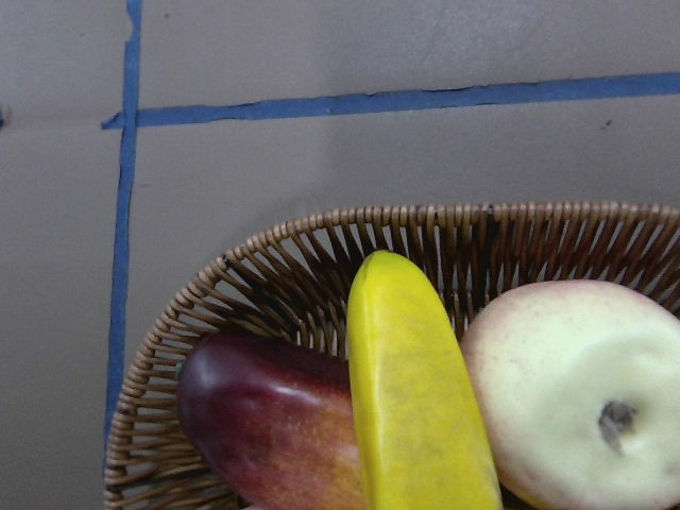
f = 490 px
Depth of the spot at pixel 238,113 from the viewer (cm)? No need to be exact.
26cm.
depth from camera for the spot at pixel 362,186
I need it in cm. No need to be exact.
24cm.
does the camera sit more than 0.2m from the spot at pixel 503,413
No.
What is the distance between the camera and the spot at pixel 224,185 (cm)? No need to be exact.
26cm.
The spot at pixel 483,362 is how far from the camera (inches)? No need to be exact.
6in.
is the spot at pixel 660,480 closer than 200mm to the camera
Yes.
